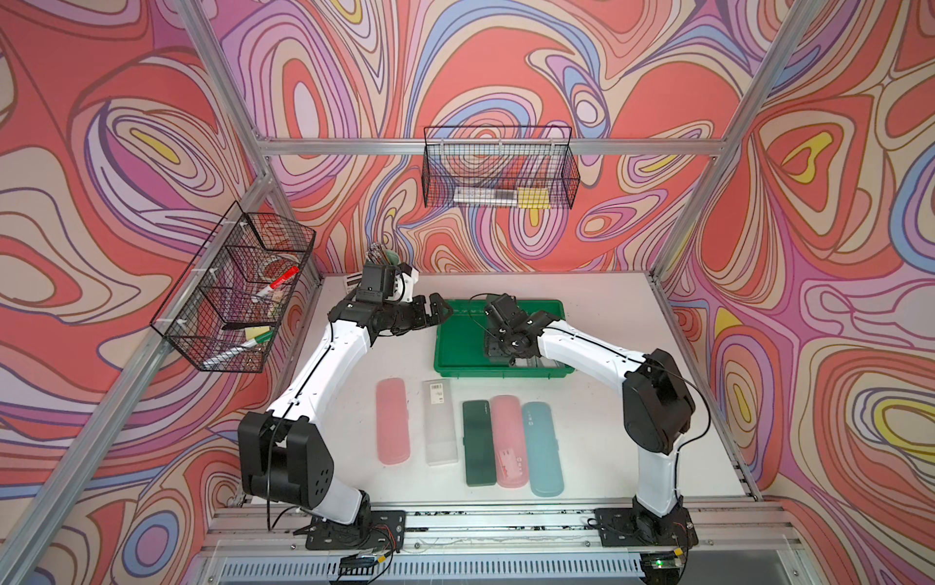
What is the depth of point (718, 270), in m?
0.960
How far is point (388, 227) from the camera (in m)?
1.127
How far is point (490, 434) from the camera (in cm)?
86.7
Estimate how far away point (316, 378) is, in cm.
48.9
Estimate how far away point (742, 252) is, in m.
0.879
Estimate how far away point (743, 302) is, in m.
0.871
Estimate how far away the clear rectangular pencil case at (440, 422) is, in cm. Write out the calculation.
Edge pixels: (436, 378), (444, 465)
True size ≈ 21.3 cm
Size in pixels = √((444 - 436)² + (465 - 378)²) = 87 px
Focal length ≈ 360 px
Distance = focal length × true size / size in pixels = 360 × 21.3 / 87 = 88.1 cm
